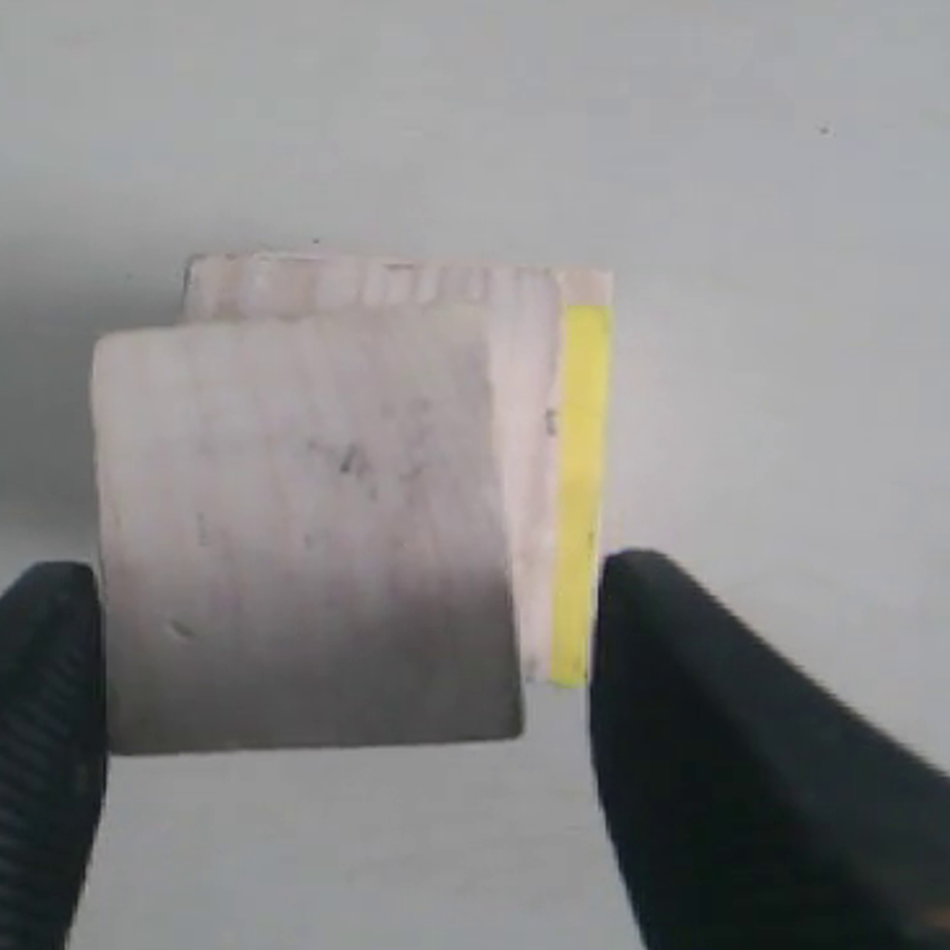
Input: What's the planar correction from the current tool axis to the tiniest cube at pixel <301, 529> in cm? A rough figure will do. Count right and down as positive.
Output: (+0, -1)
Input: Estimate depth: the tiniest cube at pixel <301, 529>. Use cm. A rough figure will do.
Output: 12
